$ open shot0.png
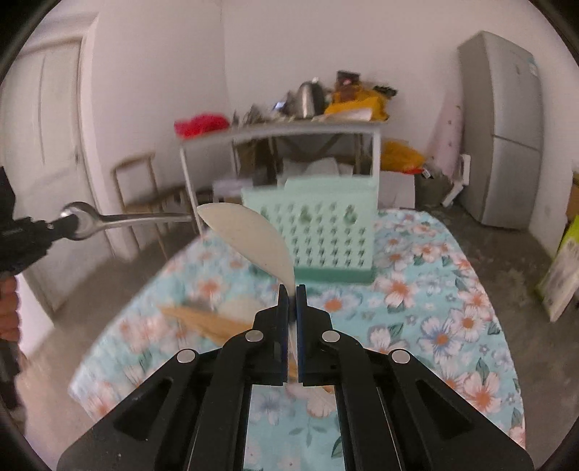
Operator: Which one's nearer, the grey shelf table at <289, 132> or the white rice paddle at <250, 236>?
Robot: the white rice paddle
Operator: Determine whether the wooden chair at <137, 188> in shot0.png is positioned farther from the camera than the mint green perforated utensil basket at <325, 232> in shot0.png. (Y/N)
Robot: Y
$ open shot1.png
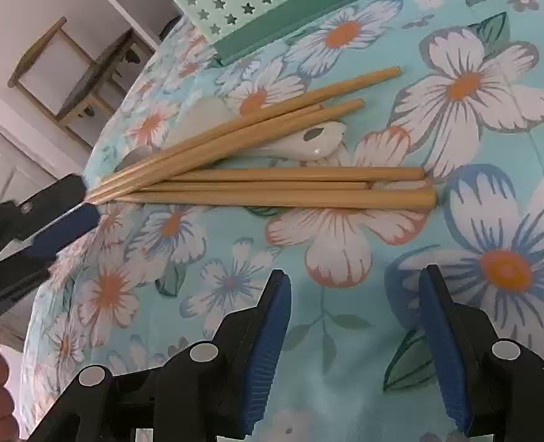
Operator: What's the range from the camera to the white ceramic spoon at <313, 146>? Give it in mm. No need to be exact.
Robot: 165 mm
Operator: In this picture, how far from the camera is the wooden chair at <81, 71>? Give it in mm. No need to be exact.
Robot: 1518 mm
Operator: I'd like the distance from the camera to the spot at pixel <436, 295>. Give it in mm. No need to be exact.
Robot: 93 mm
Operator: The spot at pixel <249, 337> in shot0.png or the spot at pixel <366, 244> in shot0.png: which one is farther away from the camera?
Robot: the spot at pixel <366, 244> in shot0.png
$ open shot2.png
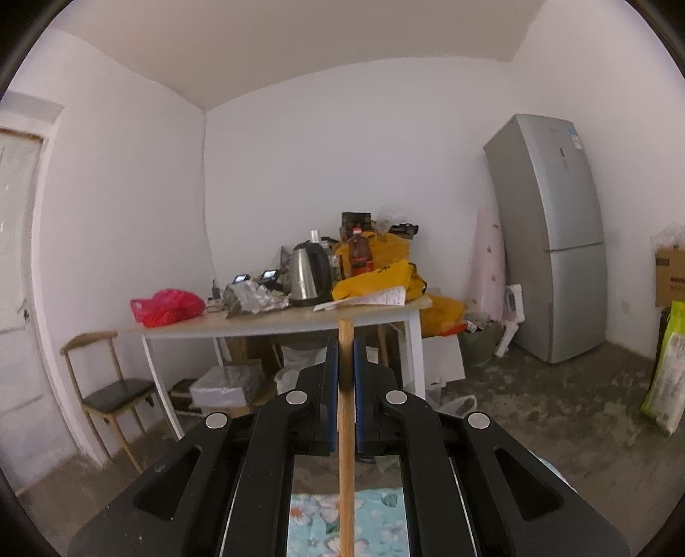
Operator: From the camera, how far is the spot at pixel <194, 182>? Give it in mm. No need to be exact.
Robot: 2005 mm
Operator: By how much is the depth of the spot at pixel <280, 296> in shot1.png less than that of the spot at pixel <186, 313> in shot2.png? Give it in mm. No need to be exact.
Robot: 818 mm
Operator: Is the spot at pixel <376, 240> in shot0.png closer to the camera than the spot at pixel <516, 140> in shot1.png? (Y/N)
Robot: N
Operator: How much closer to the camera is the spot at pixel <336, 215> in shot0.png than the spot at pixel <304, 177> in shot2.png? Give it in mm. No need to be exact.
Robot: 1683 mm
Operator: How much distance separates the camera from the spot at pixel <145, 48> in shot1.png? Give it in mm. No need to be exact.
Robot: 1439 mm
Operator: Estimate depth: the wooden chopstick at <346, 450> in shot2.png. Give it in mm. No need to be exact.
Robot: 103 mm
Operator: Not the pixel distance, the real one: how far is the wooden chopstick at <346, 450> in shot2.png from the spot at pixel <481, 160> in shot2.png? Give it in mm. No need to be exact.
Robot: 2212 mm
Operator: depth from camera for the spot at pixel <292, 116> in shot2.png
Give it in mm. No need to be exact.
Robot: 1939 mm
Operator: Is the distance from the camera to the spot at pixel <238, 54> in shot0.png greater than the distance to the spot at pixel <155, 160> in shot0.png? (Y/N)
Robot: Y
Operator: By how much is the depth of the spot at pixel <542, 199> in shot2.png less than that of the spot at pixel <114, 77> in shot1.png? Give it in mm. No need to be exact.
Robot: 398 mm
